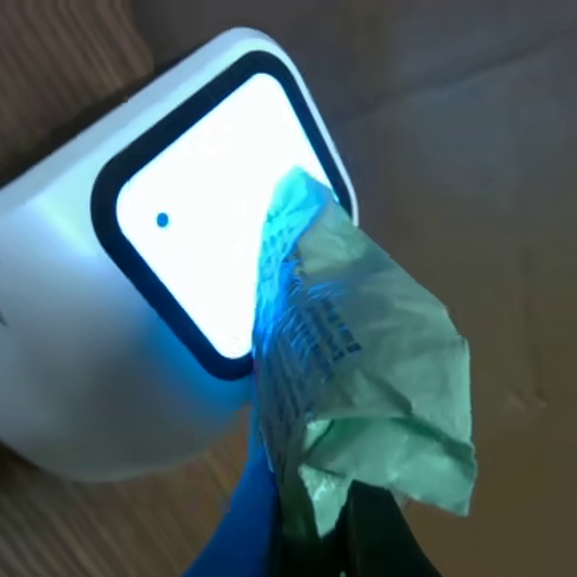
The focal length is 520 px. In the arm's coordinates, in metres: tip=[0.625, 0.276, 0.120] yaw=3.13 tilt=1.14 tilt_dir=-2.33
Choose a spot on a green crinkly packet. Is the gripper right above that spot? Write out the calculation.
Green crinkly packet: at (372, 377)
Spot straight below the gripper: (327, 477)
Error right in the image ~ -0.014 m, ignoring height (the point only appears right of the landing spot because of the viewpoint)
Error up in the image ~ 0.015 m
Image right, in the arm's axes = (cos(yaw), sin(yaw)) = (cos(3.13), sin(3.13)) = (-1.000, 0.012)
Image up, in the arm's axes = (-sin(yaw), cos(yaw)) = (-0.012, -1.000)
Move = error right * image right + error up * image up = -0.014 * (-1.000, 0.012) + 0.015 * (-0.012, -1.000) = (0.014, -0.015) m
New position = tip + move = (0.625, 0.276) + (0.014, -0.015) = (0.639, 0.261) m
Distance to move = sqrt(0.014**2 + (-0.015)**2) = 0.021 m
Lined up (within 0.02 m)? 0.021 >= 0.02, so no
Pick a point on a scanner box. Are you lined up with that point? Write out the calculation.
Scanner box: at (61, 361)
Spot straight below the gripper: (327, 477)
Error right in the image ~ -0.017 m
Error up in the image ~ 0.025 m
Image right, in the arm's axes = (cos(yaw), sin(yaw)) = (cos(3.13), sin(3.13)) = (-1.000, 0.012)
Image up, in the arm's axes = (-sin(yaw), cos(yaw)) = (-0.012, -1.000)
Move = error right * image right + error up * image up = -0.017 * (-1.000, 0.012) + 0.025 * (-0.012, -1.000) = (0.017, -0.025) m
New position = tip + move = (0.625, 0.276) + (0.017, -0.025) = (0.642, 0.251) m
Distance to move = sqrt(0.017**2 + (-0.025)**2) = 0.030 m
Lined up (within 0.02 m)? 0.030 >= 0.02, so no
